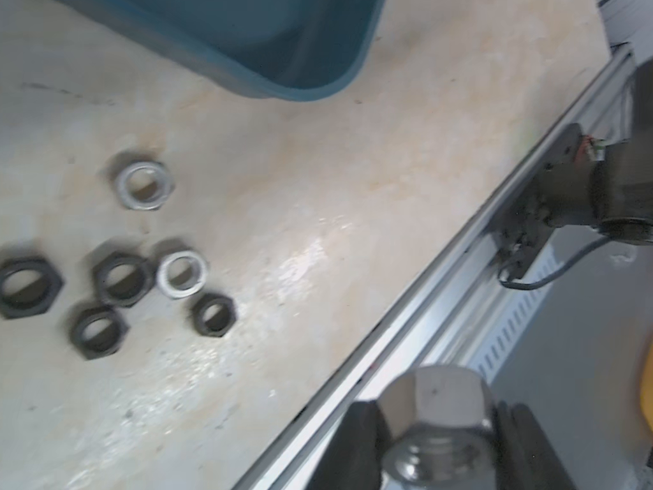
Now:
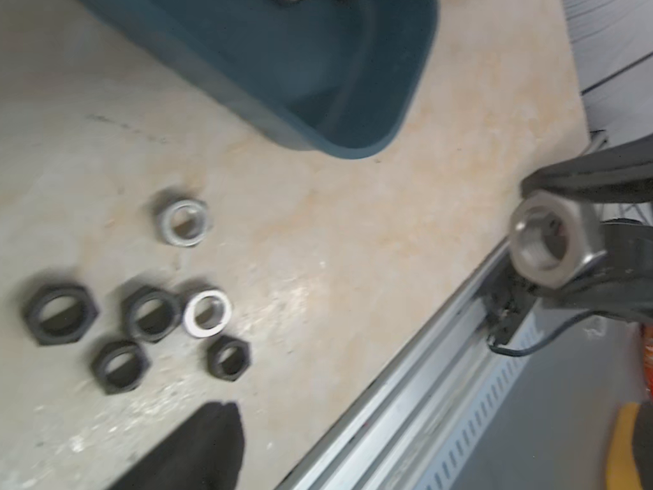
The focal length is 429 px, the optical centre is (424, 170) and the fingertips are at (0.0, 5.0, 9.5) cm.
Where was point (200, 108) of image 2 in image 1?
[146, 62]
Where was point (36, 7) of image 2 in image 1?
out of view
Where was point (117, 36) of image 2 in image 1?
out of view
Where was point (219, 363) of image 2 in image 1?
[204, 321]
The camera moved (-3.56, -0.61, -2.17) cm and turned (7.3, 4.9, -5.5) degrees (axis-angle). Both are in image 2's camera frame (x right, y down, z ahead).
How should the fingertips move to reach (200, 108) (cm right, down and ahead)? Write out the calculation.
In image 1: (146, 62)
Lens distortion: small
Without the rotation = (146, 62) rotated by (-7.3, -4.9, 5.5) degrees = (109, 85)
Shift in x = 109 - 200 = -91 px
Pixels from centre = 109 - 424 = -315 px
Depth = (focal length · move right - pixels from centre · move ahead) / shift = (429 · (-3.56) - (-315) · (-2.17)) / (-91) = (-1527.24 - 683.55) / (-91) = -2210.79 / (-91) = 24.3 cm
Right of the camera ≈ -12.8 cm
Down from the camera ≈ -3.3 cm
Offset = (right, down, depth) - fingertips = (-12.8, -3.3, 24.3) - (0.0, 5.0, 9.5) = (-12.8, -8.3, 14.8) cm
Would the fingertips close on that exact spot? no
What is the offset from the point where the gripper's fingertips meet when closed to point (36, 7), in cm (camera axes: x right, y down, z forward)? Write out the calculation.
In image 1: out of view, so can't triangulate
Depth by eye ≈ 19.1 cm
Right of the camera ≈ -17.4 cm
Down from the camera ≈ -6.9 cm
Offset = (right, down, depth) - fingertips = (-17.4, -6.9, 19.1) - (0.0, 5.0, 9.5) = (-17.4, -11.9, 9.6) cm
Would the fingertips close on that exact spot? no
